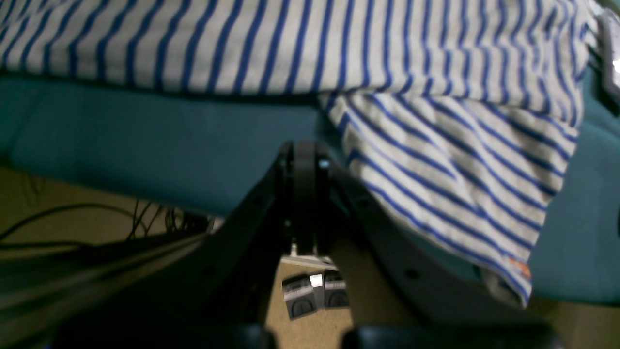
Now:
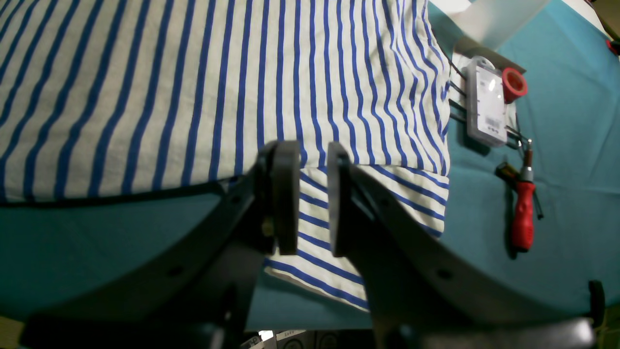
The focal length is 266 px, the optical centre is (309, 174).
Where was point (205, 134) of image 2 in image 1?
[310, 44]
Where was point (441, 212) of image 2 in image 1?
[562, 169]
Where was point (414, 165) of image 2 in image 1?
[539, 107]
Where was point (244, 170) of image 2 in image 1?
[344, 87]
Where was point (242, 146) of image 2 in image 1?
[345, 61]
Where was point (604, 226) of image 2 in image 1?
out of view
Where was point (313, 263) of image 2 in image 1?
[403, 193]
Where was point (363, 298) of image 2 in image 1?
[452, 237]
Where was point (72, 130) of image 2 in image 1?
[195, 27]
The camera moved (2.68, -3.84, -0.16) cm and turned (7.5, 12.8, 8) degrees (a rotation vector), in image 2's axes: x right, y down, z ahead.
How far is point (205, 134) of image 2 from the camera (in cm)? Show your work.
Same point in image 1: (310, 44)
Lens distortion: small
Without the rotation = (310, 44) rotated by (-7.5, -12.8, -8) degrees = (236, 87)
Parallax in y = 87 - 134 = -47 px
Pixels from centre = 87 - 174 = -87 px
Depth = (focal length · move down - pixels from centre · move ahead) / parallax = (266 · (-3.84) - (-87) · (-0.16)) / (-47) = (-1021.44 - 13.92) / (-47) = -1035.36 / (-47) = 22.0 cm
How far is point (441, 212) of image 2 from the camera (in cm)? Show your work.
Same point in image 1: (562, 169)
Lens distortion: small
Without the rotation = (562, 169) rotated by (-7.5, -12.8, -8) degrees = (467, 176)
Parallax in y = 176 - 212 = -36 px
Pixels from centre = 176 - 174 = 2 px
Depth = (focal length · move down - pixels from centre · move ahead) / parallax = (266 · (-3.84) - 2 · (-0.16)) / (-36) = (-1021.44 - (-0.32)) / (-36) = -1021.12 / (-36) = 28.4 cm
